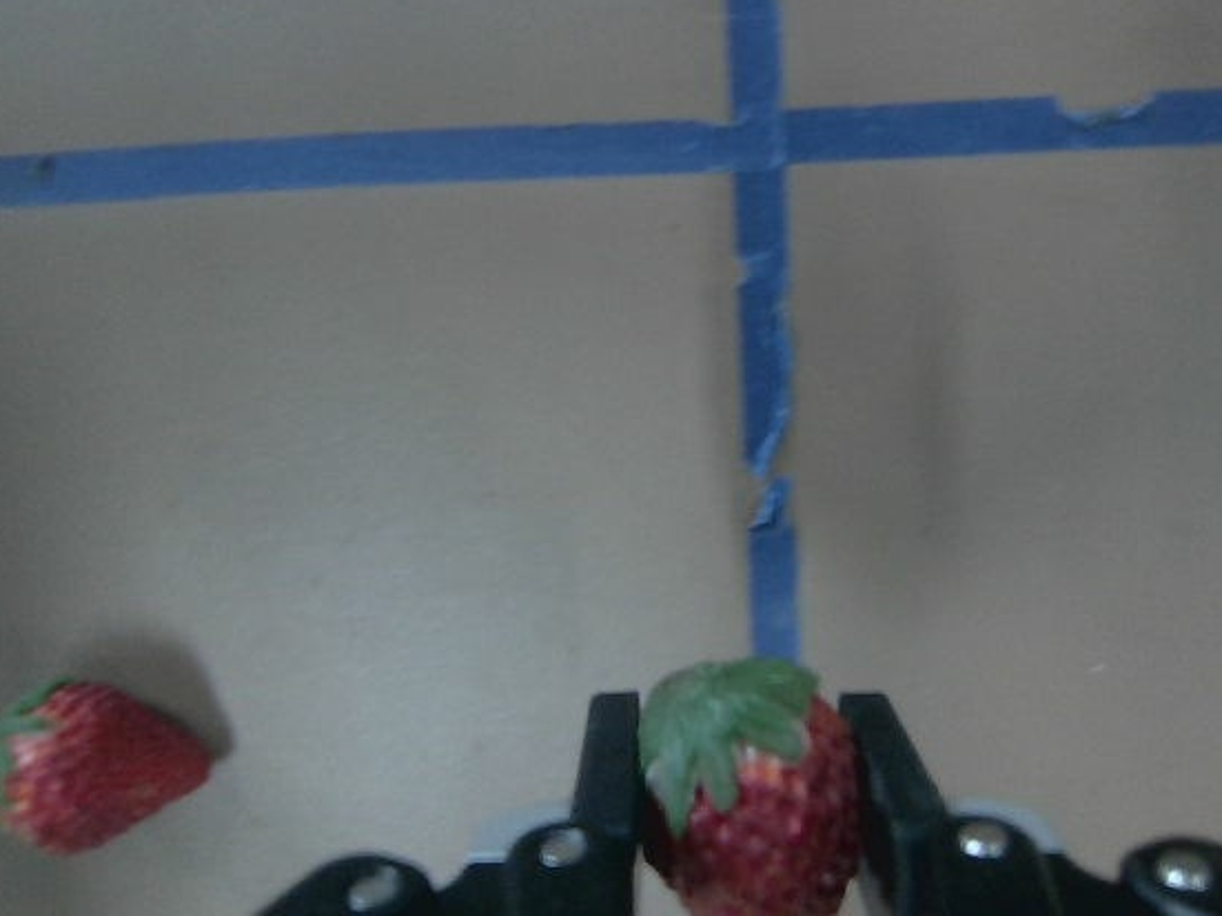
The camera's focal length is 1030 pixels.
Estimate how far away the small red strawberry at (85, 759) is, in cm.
20.1
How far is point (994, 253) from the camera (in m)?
0.188
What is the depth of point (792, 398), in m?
0.194
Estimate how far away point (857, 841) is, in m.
0.133
